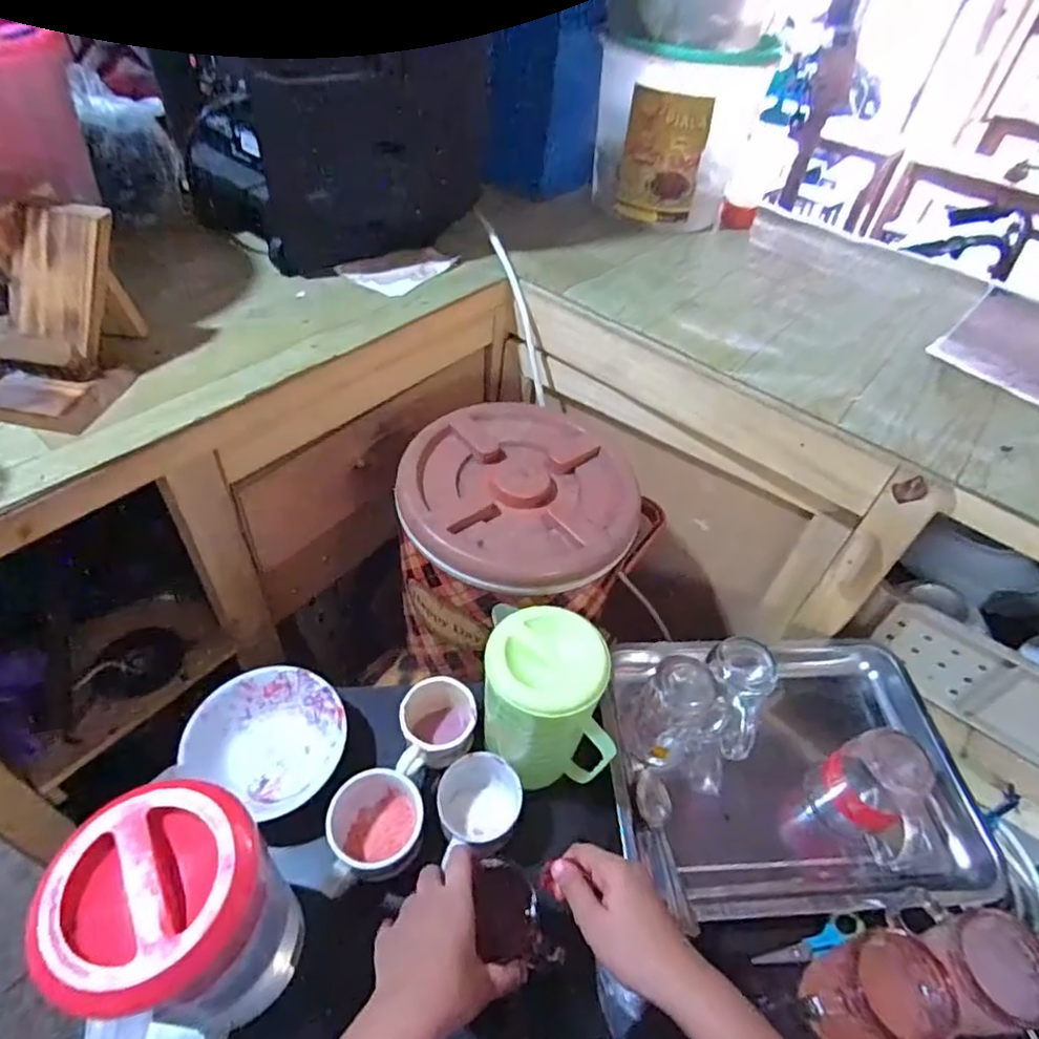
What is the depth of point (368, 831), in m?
0.562
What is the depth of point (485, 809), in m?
0.590
